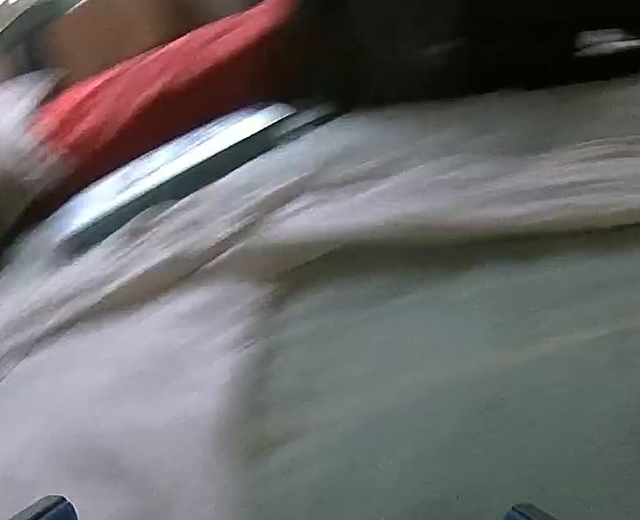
Operator: What's the distance from my viewpoint to point (x=416, y=493)? Use a full sentence.
Robot: The picture puts point (x=416, y=493) at a depth of 0.195 m.
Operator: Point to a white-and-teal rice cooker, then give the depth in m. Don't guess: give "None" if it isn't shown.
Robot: None
Operator: From the camera's viewpoint, is point (x=590, y=320) closer in than point (x=600, y=161)? True or false?
Robot: true
Operator: Which is closer: the sheet at pixel (x=536, y=384), point (x=44, y=429)? Use a full sentence. Don't guess: give "None" if it isn't shown.
Robot: Comparing the sheet at pixel (x=536, y=384) with point (x=44, y=429), the nearer to the camera is the sheet at pixel (x=536, y=384).
